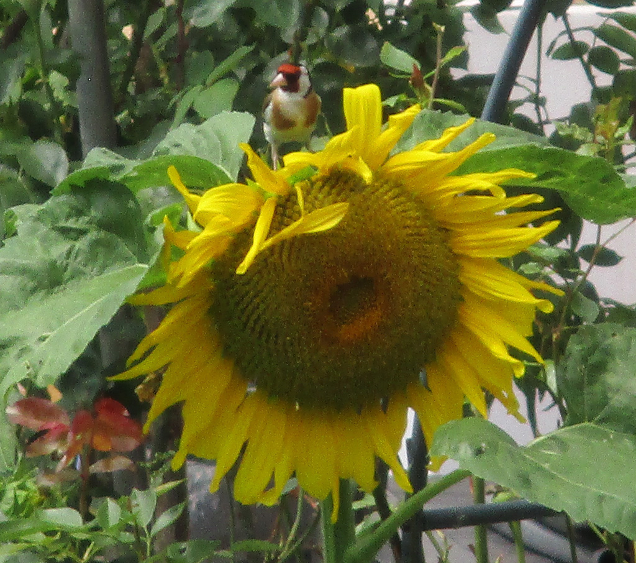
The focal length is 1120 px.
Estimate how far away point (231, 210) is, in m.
0.757
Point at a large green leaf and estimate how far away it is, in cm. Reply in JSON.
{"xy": [539, 160], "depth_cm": 79.8}
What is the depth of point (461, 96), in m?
1.274
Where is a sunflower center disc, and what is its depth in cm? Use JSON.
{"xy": [340, 297], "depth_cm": 83.2}
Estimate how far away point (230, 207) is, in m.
0.754
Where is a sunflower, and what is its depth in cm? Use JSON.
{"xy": [341, 307], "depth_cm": 82.8}
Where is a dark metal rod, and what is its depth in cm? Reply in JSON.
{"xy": [483, 514], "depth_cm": 89.2}
